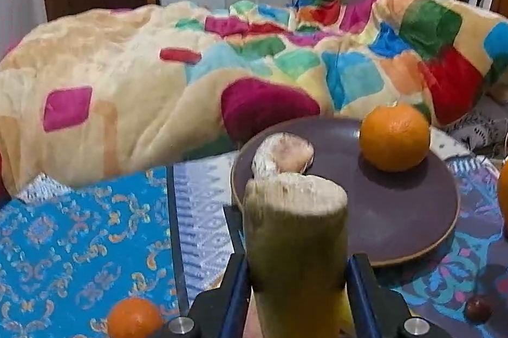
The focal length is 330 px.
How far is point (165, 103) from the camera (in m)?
0.48
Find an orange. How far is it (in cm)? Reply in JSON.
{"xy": [395, 136], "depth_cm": 27.5}
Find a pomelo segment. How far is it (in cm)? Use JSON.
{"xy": [281, 155], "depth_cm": 28.5}
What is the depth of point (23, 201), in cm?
29.4
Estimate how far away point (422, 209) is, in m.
0.27
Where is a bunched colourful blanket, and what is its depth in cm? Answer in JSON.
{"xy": [219, 85], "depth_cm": 45.7}
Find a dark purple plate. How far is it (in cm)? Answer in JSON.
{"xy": [386, 209], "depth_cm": 27.2}
